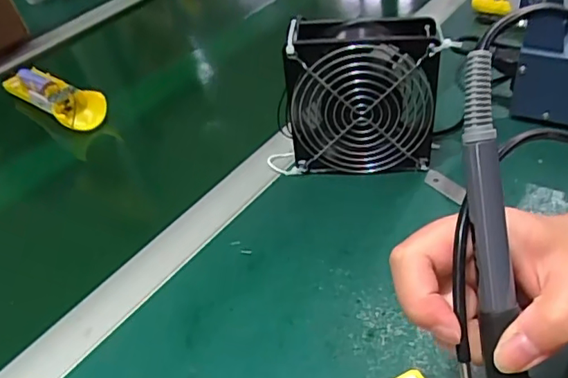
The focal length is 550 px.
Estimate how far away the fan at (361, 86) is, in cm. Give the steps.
Edges: (285, 93), (437, 93)
Real size ~ 12.9 cm
Size in pixels = 437 - 285 = 152 px
Depth = focal length * real size / size in pixels = 550 * 12.9 / 152 = 46.7 cm
